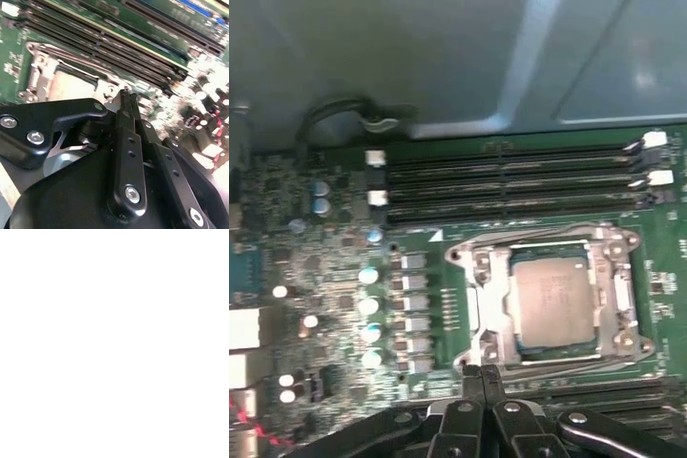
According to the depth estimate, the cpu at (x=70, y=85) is 18 cm from the camera.
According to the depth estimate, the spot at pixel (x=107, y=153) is 9 cm from the camera.
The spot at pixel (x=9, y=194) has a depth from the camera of 7 cm.
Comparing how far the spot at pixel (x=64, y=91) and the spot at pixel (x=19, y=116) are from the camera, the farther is the spot at pixel (x=64, y=91).
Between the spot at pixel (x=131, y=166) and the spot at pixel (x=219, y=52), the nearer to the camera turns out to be the spot at pixel (x=131, y=166).
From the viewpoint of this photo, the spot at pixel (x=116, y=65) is 17 cm away.
